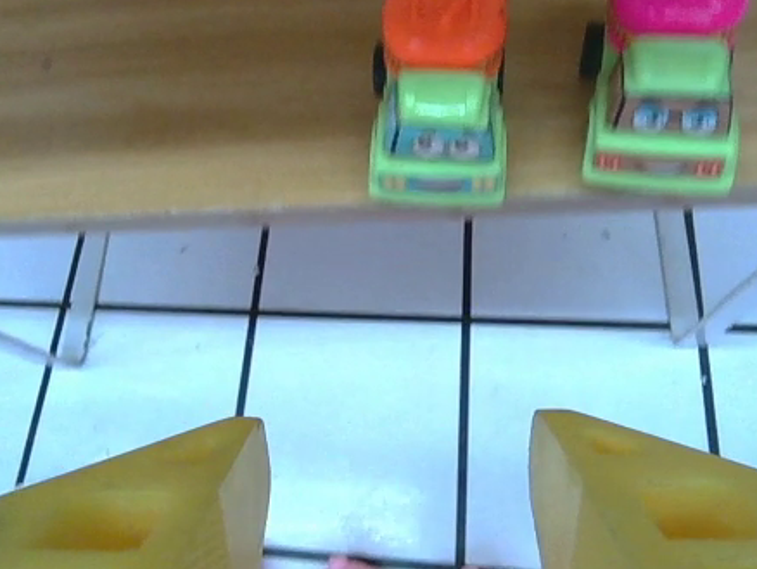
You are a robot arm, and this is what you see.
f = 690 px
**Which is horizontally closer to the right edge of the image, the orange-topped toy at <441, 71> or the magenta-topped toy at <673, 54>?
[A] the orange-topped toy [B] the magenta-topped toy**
B

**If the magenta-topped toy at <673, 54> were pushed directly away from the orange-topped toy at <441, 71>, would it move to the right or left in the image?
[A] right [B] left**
A

